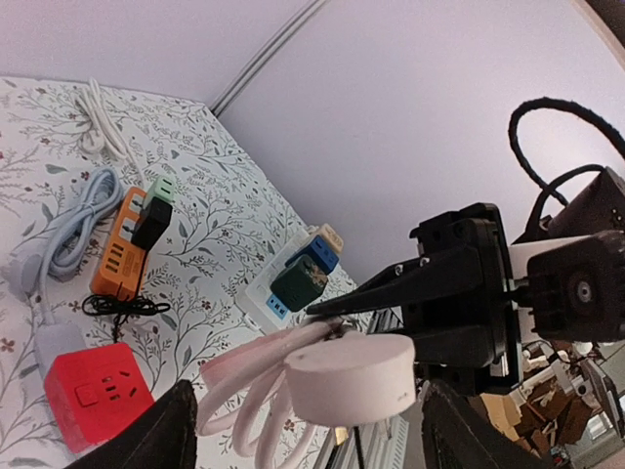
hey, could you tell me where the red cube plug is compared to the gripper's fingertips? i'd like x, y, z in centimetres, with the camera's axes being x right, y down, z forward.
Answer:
(-13.3, 4.6, 6.9)
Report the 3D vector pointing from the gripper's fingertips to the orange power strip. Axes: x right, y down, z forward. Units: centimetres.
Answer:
(-19.1, -0.4, 19.5)
